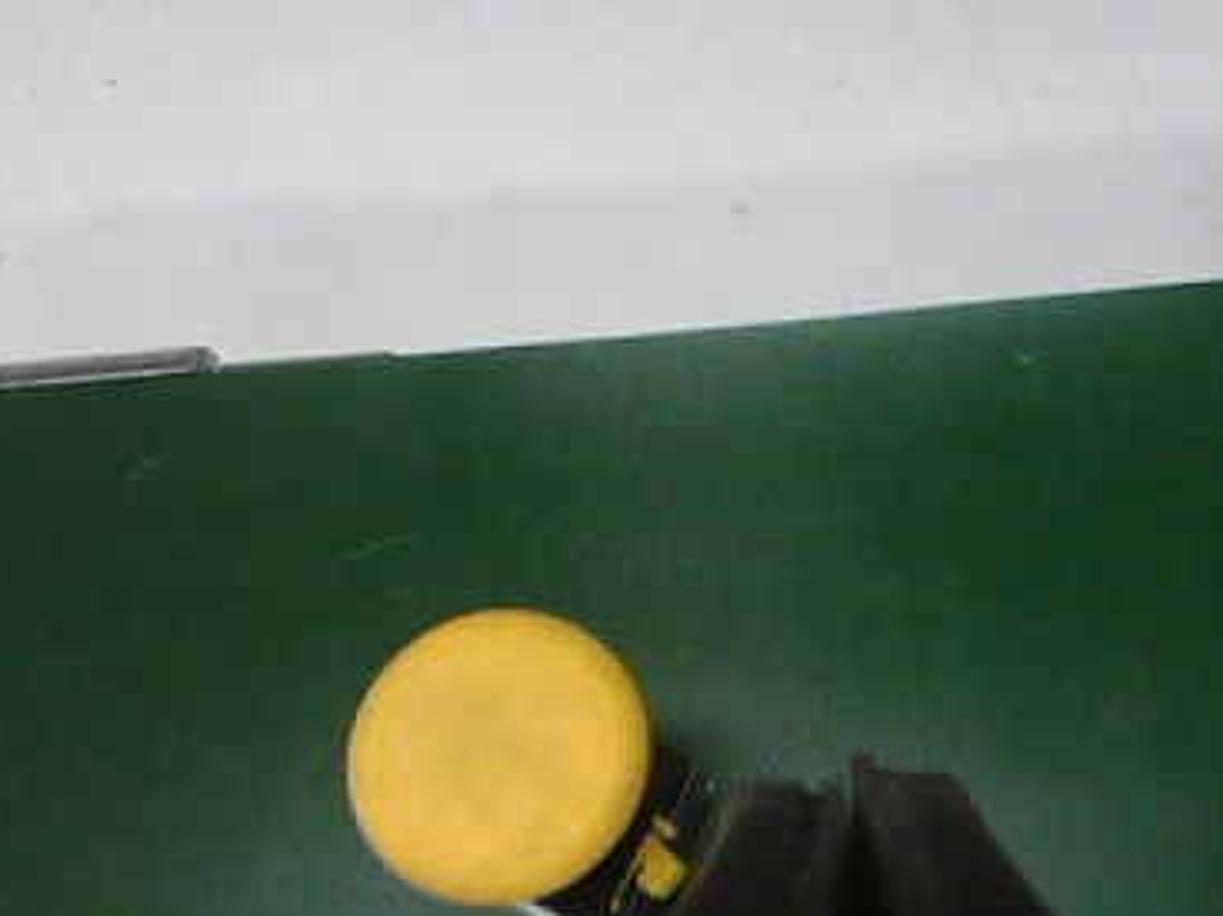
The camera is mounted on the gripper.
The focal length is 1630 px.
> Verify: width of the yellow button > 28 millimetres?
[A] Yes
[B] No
A
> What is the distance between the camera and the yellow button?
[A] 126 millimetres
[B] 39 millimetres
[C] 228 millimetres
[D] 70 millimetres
C
